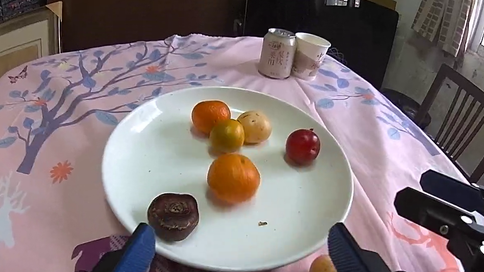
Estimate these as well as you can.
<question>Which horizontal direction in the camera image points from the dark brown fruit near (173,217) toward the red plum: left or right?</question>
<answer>right</answer>
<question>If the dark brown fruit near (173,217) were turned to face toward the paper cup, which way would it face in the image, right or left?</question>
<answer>right</answer>
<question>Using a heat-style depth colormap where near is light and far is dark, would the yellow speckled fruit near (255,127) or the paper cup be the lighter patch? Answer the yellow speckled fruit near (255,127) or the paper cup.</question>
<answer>the yellow speckled fruit</answer>
